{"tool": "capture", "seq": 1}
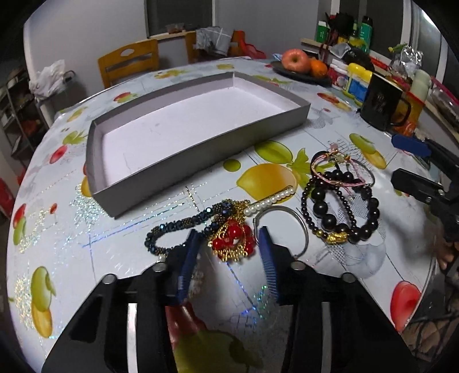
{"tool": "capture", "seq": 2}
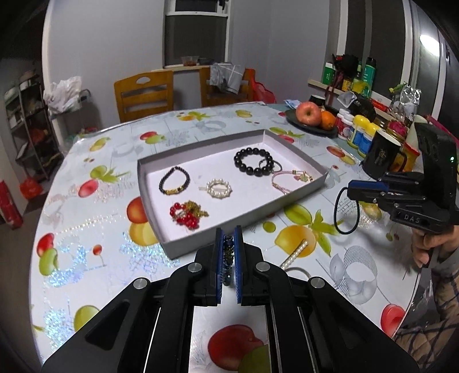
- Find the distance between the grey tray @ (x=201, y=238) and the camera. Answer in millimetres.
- 194 mm
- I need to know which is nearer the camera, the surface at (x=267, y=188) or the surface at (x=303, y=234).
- the surface at (x=303, y=234)
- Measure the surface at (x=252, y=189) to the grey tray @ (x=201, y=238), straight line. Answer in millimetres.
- 134 mm
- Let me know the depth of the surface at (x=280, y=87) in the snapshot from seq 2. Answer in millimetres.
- 1243 mm
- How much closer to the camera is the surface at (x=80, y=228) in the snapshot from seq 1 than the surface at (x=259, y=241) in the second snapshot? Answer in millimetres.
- 87 mm
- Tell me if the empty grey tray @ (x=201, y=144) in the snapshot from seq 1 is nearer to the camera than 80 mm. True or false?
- false
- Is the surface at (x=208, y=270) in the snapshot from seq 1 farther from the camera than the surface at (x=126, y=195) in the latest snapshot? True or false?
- false
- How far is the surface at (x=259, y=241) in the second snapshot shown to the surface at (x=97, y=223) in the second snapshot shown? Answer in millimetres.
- 248 mm
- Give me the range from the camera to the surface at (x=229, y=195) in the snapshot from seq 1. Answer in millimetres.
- 163 mm
